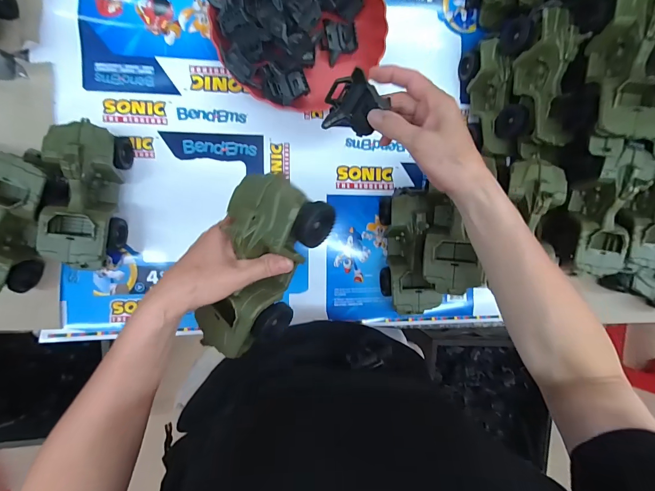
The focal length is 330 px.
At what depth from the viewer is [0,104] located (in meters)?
0.447

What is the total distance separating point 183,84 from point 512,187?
48.2 centimetres

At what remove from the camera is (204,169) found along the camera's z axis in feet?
1.628

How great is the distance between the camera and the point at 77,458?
0.247 metres

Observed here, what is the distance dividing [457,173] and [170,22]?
1.544 ft

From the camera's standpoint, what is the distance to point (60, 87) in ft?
1.509

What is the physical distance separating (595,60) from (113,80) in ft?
2.112

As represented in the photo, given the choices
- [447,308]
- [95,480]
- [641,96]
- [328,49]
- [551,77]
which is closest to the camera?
[95,480]

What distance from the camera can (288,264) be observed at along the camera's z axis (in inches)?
11.60

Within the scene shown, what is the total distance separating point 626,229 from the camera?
456 mm

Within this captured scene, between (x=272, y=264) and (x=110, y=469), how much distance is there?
0.686ft

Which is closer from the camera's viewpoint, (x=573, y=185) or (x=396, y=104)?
(x=396, y=104)

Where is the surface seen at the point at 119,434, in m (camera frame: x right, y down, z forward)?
(-0.170, 0.154, 0.268)

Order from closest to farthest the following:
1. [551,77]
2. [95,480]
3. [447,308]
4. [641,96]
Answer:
1. [95,480]
2. [641,96]
3. [551,77]
4. [447,308]

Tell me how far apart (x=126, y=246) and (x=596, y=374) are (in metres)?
0.572

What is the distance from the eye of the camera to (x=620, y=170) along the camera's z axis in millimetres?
423

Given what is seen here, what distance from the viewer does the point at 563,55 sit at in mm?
419

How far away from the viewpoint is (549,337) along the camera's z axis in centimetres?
29.0

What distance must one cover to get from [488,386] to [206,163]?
1104mm

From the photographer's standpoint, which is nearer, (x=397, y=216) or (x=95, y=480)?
(x=95, y=480)

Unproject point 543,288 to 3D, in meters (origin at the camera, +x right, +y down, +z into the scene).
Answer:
(0.190, 0.038, 0.288)

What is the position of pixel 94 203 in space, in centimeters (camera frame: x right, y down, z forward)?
(-31.7, -5.7, 44.4)

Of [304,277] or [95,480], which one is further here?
[304,277]
